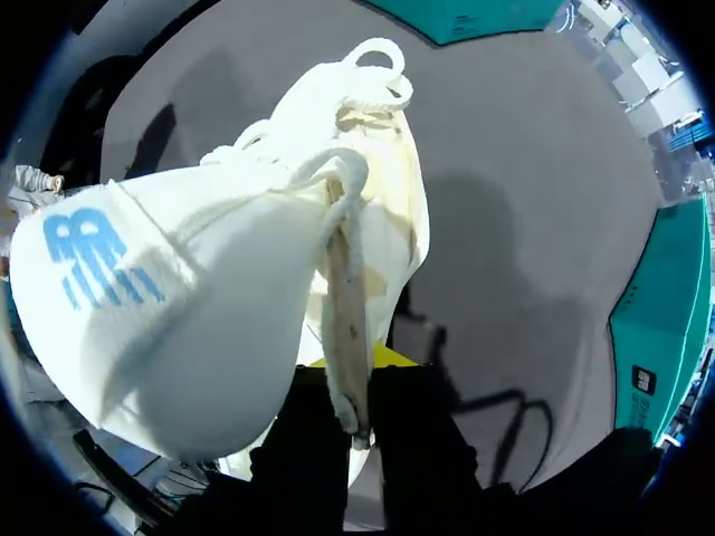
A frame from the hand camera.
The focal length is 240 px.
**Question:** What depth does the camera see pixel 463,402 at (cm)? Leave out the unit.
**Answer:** 19.0

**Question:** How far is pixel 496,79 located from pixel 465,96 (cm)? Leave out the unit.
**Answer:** 6.4

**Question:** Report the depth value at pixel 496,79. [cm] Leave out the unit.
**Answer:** 18.8

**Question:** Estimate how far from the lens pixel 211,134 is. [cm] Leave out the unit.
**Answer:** 21.9

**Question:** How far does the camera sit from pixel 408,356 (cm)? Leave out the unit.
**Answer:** 19.6

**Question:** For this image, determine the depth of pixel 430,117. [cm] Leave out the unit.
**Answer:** 19.6

